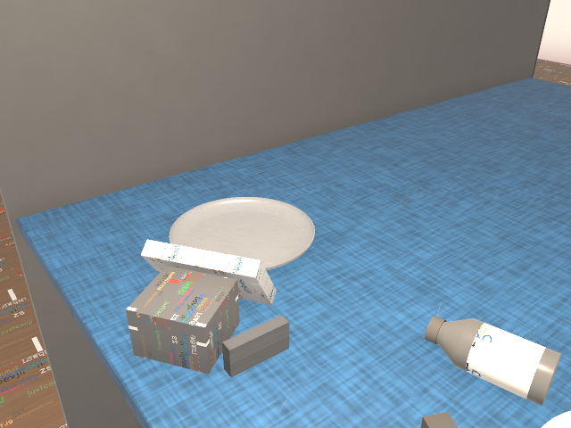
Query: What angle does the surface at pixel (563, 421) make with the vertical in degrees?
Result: 51
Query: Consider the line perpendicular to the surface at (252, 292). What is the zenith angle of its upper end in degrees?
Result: 56
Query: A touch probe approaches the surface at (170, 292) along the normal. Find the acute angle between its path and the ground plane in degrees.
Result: 90
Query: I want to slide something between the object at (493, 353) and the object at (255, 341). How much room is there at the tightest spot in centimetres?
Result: 15.7
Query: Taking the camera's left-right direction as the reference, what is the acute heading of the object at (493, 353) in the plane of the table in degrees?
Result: 37
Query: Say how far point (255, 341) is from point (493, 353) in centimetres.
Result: 25.4
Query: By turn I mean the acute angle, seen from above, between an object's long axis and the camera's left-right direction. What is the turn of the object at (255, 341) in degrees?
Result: 36
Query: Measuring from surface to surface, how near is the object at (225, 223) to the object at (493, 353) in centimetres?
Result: 22.3
